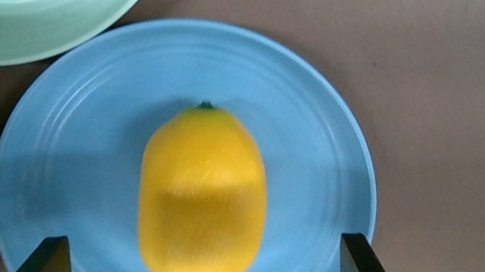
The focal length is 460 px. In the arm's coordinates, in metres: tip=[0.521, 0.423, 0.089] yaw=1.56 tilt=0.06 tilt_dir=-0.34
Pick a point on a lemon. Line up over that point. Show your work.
Lemon: pixel (202, 198)
Where the gripper would land: (211, 205)
Error right in the picture: about -0.003 m
Error up in the picture: about 0.003 m
Picture right, in the arm's axes = (cos(yaw), sin(yaw)) = (cos(1.56), sin(1.56)) = (0.011, 1.000)
Picture up, in the arm's axes = (-sin(yaw), cos(yaw)) = (-1.000, 0.011)
Move = error right * picture right + error up * picture up = -0.003 * (0.011, 1.000) + 0.003 * (-1.000, 0.011) = (-0.003, -0.003) m
Target = tip + move = (0.521, 0.423) + (-0.003, -0.003) = (0.518, 0.420) m
Length of the move = sqrt((-0.003)^2 + (-0.003)^2) = 0.004 m
Lined up before the move (within 0.02 m)? 0.004 < 0.02, so yes
